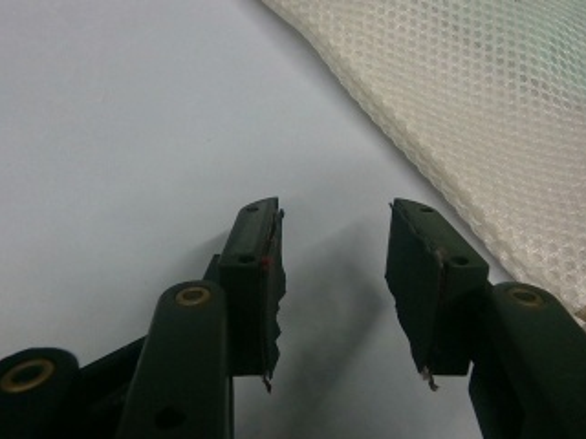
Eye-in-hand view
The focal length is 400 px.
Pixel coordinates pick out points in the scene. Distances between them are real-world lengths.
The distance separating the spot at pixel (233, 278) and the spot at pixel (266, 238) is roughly 1.2 cm.
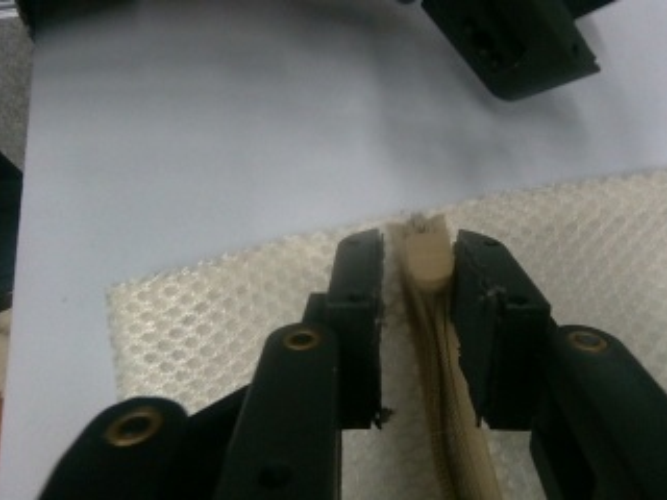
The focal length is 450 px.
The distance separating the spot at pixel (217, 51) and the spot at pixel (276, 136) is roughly 4.1 cm.
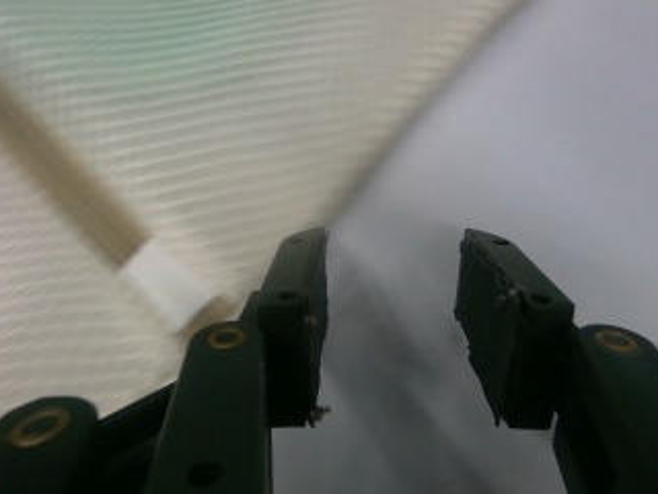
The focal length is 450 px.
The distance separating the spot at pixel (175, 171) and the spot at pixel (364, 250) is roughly 6.0 cm.
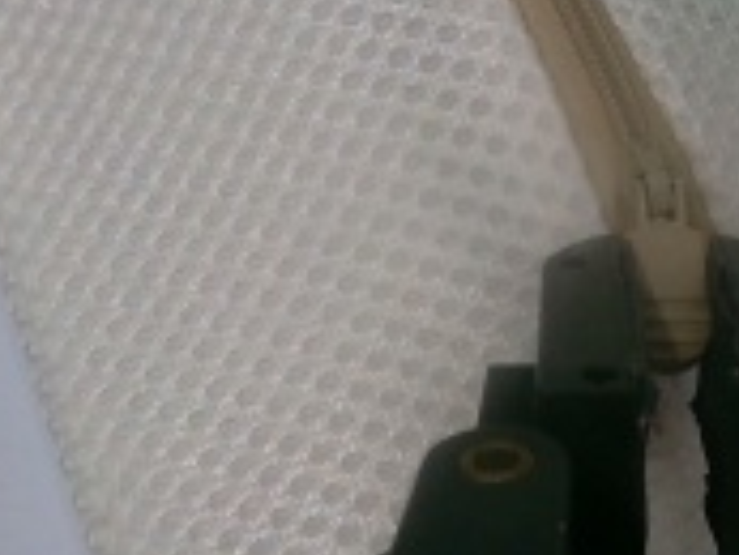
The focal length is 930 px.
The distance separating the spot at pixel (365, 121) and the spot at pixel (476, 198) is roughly 1.7 cm.
